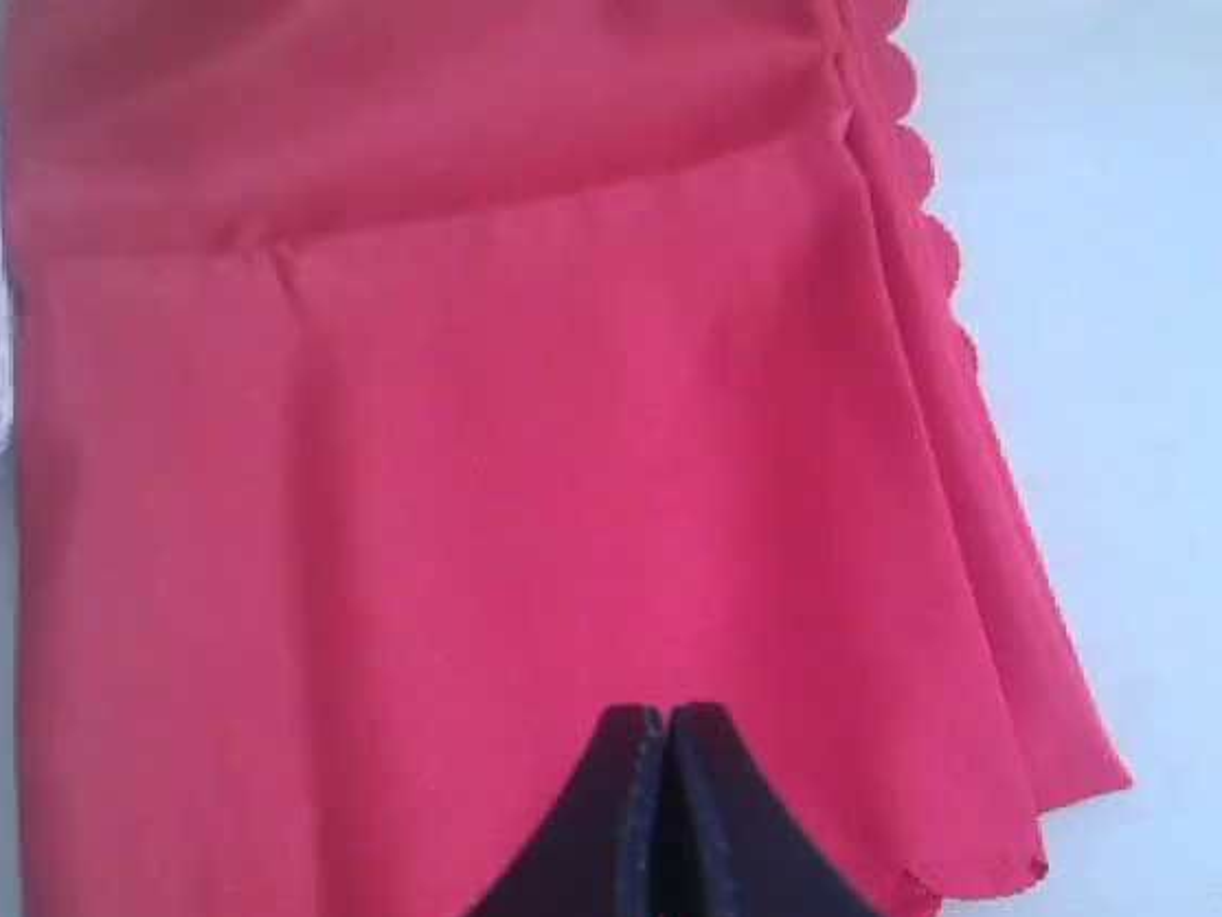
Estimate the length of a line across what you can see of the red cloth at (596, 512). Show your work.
Physical span ≈ 30.4 cm
Opposite edges: (20, 530), (1018, 500)
Span in the image = √((1018 − 20)² + (530 − 500)²) = 998 px
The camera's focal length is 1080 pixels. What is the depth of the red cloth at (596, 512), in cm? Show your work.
Depth = focal length × physical span ÷ span in the image = 1080 × 30.4 ÷ 998 = 32.9 cm
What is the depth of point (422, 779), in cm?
33.4
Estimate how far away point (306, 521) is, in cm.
34.4
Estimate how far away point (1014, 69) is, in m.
0.38
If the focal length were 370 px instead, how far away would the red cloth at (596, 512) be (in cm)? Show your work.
Depth = focal length × physical span ÷ span in the image = 370 × 30.4 ÷ 998 = 11.3 cm
